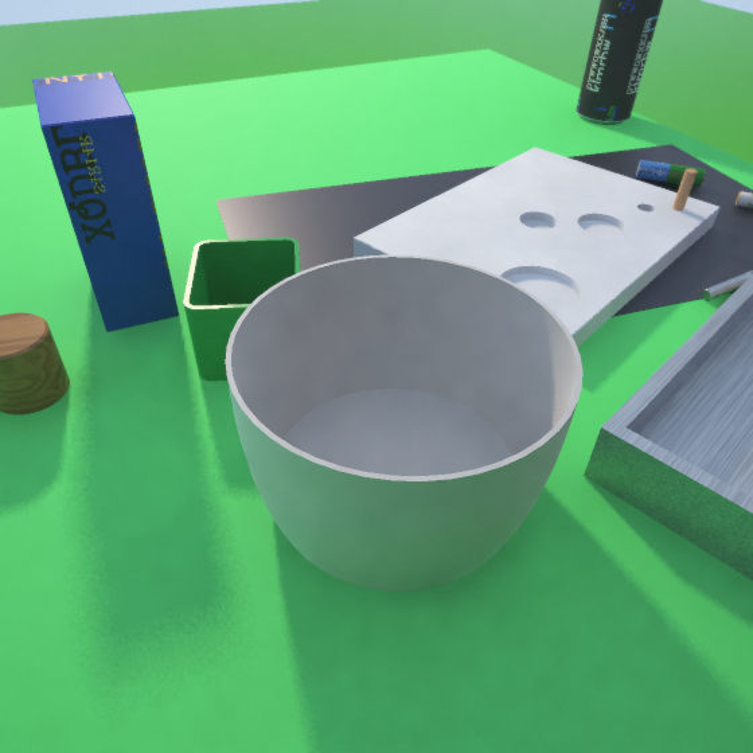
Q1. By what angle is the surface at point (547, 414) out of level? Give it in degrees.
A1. 85°

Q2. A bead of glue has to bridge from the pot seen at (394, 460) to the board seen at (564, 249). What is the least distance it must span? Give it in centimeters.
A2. 6 cm

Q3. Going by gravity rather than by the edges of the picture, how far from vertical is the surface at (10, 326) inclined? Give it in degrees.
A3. 90°

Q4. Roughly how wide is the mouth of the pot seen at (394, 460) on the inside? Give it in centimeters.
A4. 12 cm

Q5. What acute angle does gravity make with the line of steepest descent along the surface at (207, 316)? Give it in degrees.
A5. 0°

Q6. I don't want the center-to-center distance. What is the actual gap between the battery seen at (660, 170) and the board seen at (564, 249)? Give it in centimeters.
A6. 4 cm

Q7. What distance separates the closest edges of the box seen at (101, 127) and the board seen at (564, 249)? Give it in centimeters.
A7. 12 cm

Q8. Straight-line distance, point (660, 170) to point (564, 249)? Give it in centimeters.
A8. 18 cm

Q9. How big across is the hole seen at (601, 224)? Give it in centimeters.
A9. 3 cm

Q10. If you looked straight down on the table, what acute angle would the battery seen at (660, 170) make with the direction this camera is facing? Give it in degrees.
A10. 72°

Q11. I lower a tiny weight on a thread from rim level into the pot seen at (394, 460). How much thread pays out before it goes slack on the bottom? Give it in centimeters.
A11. 7 cm

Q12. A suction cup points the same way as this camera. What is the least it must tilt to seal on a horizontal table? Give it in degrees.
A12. 49°

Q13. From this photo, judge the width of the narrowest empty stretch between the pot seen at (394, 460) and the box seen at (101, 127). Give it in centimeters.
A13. 11 cm

